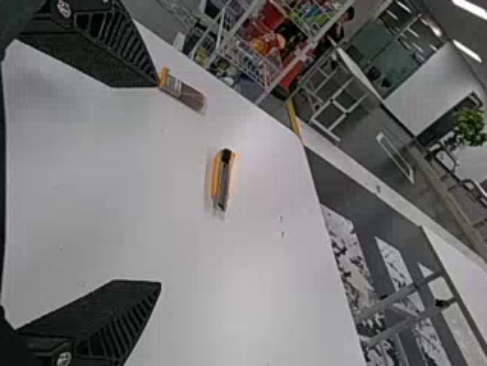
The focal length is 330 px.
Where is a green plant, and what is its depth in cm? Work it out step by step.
Pixel: (467, 136)
Edge pixels: (461, 109), (467, 145)
Apparent size = sqrt((467 - 461)^2 + (145 - 109)^2) = 36 px
True size: about 76.2 cm
Depth = focal length * true size / apparent size = 330 * 76.2 / 36 = 698.5 cm
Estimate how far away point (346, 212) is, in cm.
283.3
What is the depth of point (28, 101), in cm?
38.2
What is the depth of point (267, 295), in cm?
45.3
